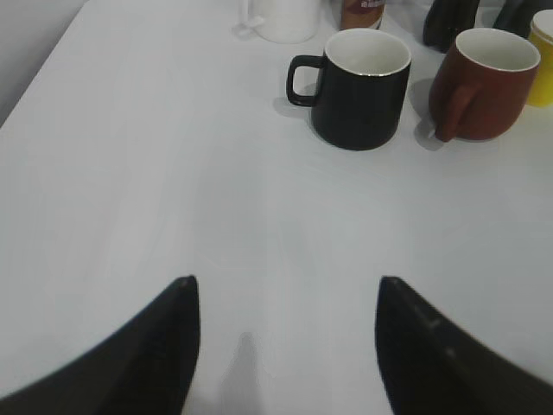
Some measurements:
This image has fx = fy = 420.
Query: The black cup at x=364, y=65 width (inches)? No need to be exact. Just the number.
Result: 4
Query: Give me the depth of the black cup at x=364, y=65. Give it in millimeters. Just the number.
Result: 440
